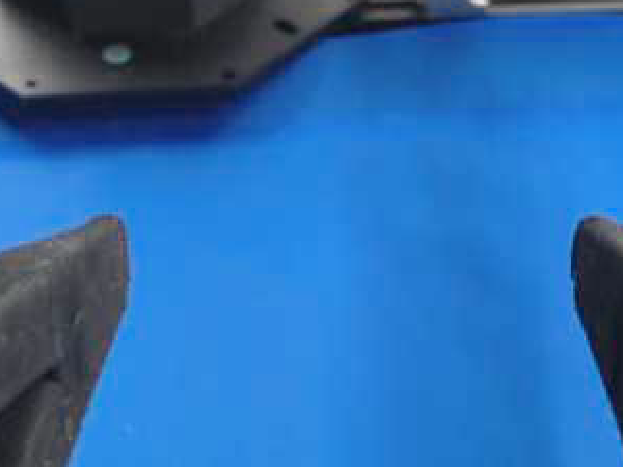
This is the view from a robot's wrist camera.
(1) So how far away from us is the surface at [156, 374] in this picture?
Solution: Approximately 44.2cm
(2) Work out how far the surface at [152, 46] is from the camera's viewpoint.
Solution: Approximately 52.5cm
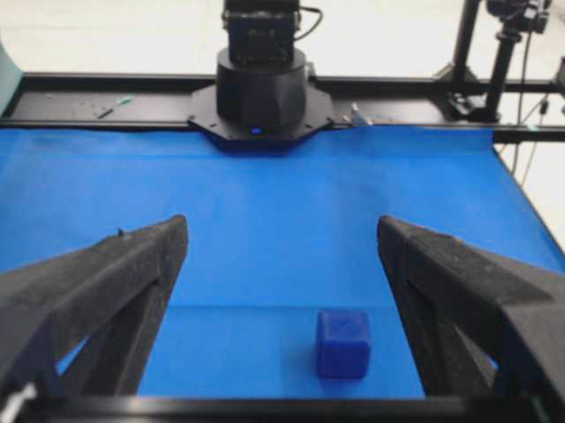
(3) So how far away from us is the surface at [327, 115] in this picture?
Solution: Approximately 75.4cm
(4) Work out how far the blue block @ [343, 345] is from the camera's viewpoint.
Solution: Approximately 41.4cm
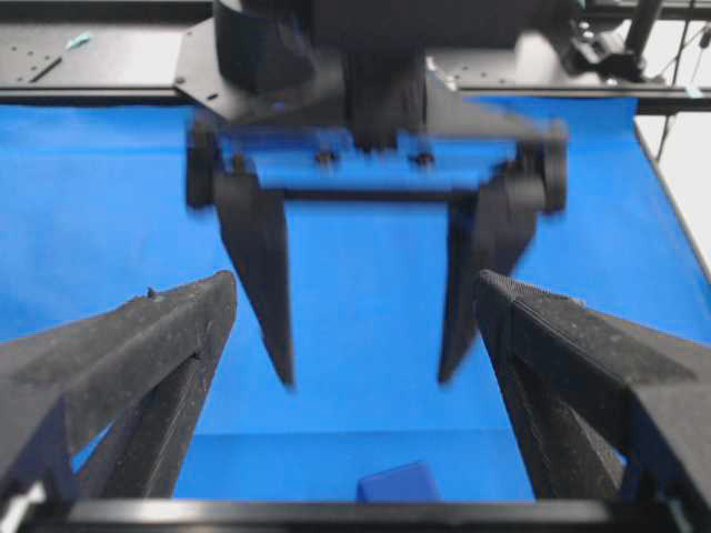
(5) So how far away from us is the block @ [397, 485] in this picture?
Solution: Approximately 35.8cm
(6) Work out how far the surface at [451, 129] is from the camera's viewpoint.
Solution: Approximately 24.3cm
